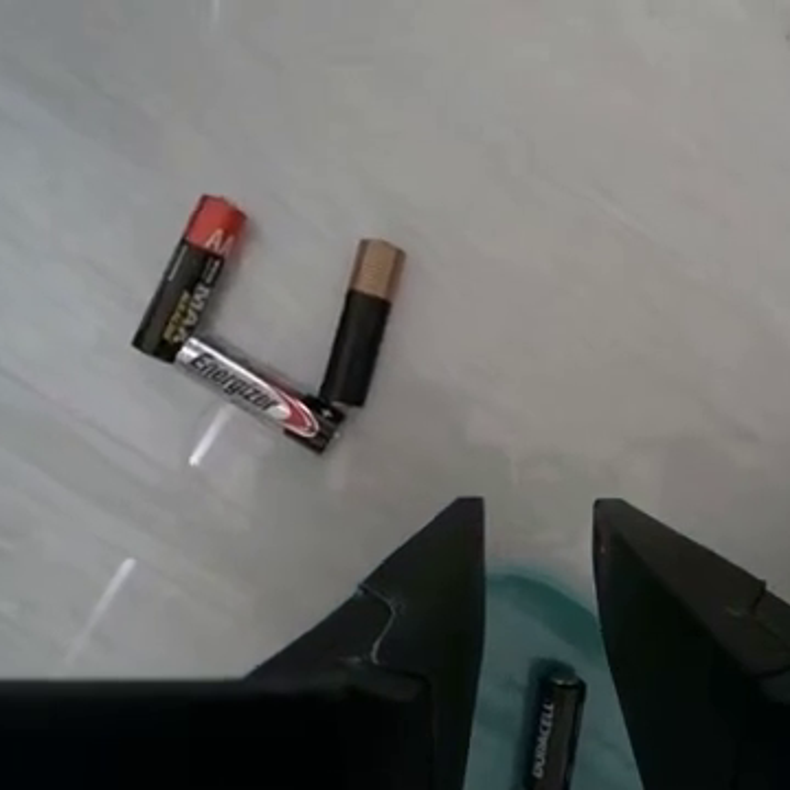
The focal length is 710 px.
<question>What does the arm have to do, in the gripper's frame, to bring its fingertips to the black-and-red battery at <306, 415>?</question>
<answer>Left: 0.060 m, then down: 0.021 m, then forward: 0.095 m</answer>
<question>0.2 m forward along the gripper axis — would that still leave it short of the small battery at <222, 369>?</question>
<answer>No</answer>
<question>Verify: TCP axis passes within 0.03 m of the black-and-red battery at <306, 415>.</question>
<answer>No</answer>
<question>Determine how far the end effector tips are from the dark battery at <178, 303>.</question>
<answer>0.140 m</answer>
